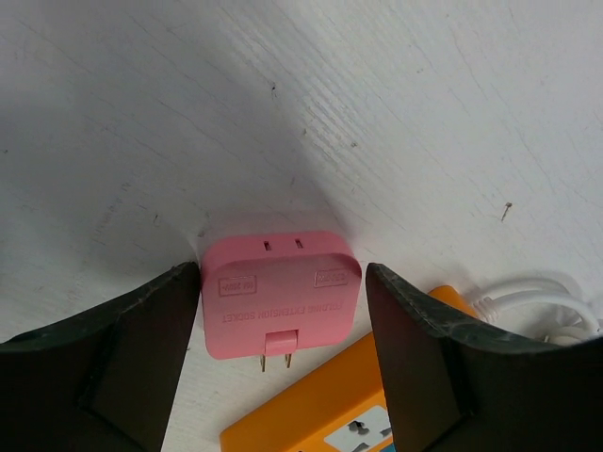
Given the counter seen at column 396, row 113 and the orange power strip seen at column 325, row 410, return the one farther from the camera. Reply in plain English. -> Seen from the camera, of the counter seen at column 396, row 113 and the orange power strip seen at column 325, row 410 the further one is the orange power strip.
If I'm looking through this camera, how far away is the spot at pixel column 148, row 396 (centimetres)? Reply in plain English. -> The depth of the spot at pixel column 148, row 396 is 10.0 centimetres.
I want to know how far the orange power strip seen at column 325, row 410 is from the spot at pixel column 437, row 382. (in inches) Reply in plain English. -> In the real scene, the orange power strip seen at column 325, row 410 and the spot at pixel column 437, row 382 are separated by 5.1 inches, point to point.
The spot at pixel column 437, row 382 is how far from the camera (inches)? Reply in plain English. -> Seen from the camera, the spot at pixel column 437, row 382 lies at a depth of 2.8 inches.
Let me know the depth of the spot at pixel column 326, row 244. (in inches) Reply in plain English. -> The z-distance from the camera to the spot at pixel column 326, row 244 is 5.8 inches.
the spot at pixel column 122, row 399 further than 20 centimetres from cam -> nope
